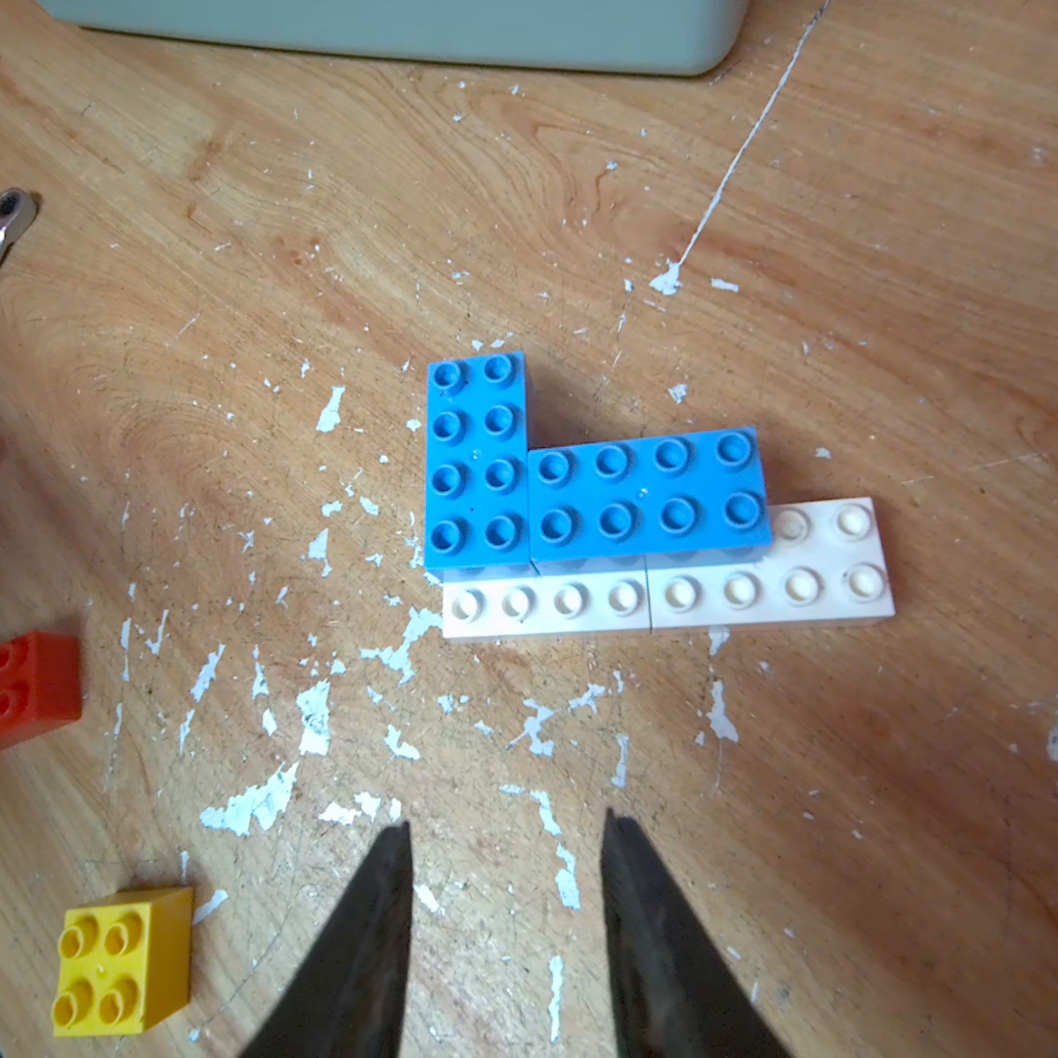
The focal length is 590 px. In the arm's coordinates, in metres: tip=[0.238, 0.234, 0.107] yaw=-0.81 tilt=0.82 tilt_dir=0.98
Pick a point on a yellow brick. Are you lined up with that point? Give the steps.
Yellow brick: pixel (122, 986)
Where the gripper would land, going straight down: (582, 800)
Offset right in the picture ~ -0.139 m
Offset up in the picture ~ -0.050 m
Picture right, in the arm's axes = (cos(yaw), sin(yaw)) = (cos(-0.81), sin(-0.81)) = (0.689, -0.724)
Picture up, in the arm's axes = (-sin(yaw), cos(yaw)) = (0.724, 0.689)
Move = offset right * picture right + offset up * picture up = -0.139 * (0.689, -0.724) + (-0.050) * (0.724, 0.689) = (-0.132, 0.066) m
Goal = tip + move = (0.238, 0.234) + (-0.132, 0.066) = (0.106, 0.300) m
Length of the move = sqrt((-0.132)**2 + 0.066**2) = 0.148 m
Lined up (within 0.02 m)? 0.148 >= 0.02, so no
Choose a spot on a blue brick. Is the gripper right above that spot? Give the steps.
Blue brick: pixel (668, 494)
Where the gripper would land, going straight down: (582, 800)
Offset right in the picture ~ 0.031 m
Offset up in the picture ~ 0.076 m
Picture right, in the arm's axes = (cos(yaw), sin(yaw)) = (cos(-0.81), sin(-0.81)) = (0.689, -0.724)
Picture up, in the arm's axes = (-sin(yaw), cos(yaw)) = (0.724, 0.689)
Move = offset right * picture right + offset up * picture up = 0.031 * (0.689, -0.724) + 0.076 * (0.724, 0.689) = (0.076, 0.030) m
Goal = tip + move = (0.238, 0.234) + (0.076, 0.030) = (0.314, 0.264) m
Length of the move = sqrt(0.076**2 + 0.030**2) = 0.082 m
Lined up (within 0.02 m)? 0.082 >= 0.02, so no
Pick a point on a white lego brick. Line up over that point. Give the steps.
White lego brick: pixel (821, 575)
Where the gripper would land, going straight down: (582, 800)
Offset right in the picture ~ 0.074 m
Offset up in the picture ~ 0.060 m
Picture right, in the arm's axes = (cos(yaw), sin(yaw)) = (cos(-0.81), sin(-0.81)) = (0.689, -0.724)
Picture up, in the arm's axes = (-sin(yaw), cos(yaw)) = (0.724, 0.689)
Move = offset right * picture right + offset up * picture up = 0.074 * (0.689, -0.724) + 0.060 * (0.724, 0.689) = (0.094, -0.012) m
Goal = tip + move = (0.238, 0.234) + (0.094, -0.012) = (0.332, 0.222) m
Length of the move = sqrt(0.094**2 + (-0.012)**2) = 0.095 m
Lined up before moving (within 0.02 m)? 0.095 >= 0.02, so no
